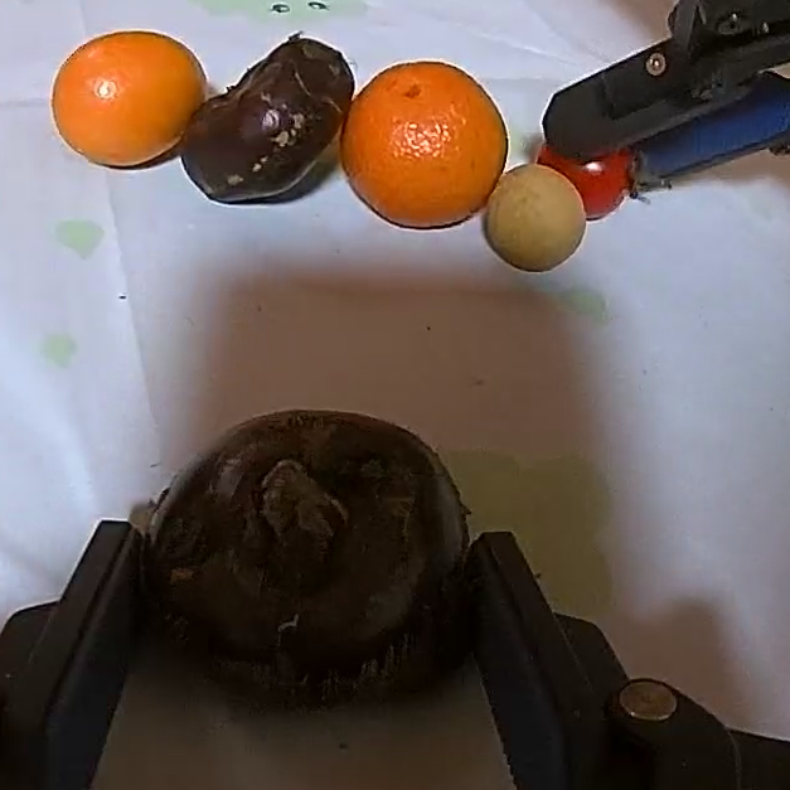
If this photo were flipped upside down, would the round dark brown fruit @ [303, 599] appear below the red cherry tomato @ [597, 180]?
no

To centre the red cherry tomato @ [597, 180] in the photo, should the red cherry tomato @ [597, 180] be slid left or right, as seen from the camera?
left

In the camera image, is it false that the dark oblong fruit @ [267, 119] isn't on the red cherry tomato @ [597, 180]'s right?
no

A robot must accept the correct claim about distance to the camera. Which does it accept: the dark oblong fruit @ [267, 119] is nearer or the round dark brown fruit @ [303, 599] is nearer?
the round dark brown fruit is nearer

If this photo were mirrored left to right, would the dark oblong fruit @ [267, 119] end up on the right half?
yes

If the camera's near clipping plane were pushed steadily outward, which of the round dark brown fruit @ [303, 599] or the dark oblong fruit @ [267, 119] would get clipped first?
the round dark brown fruit

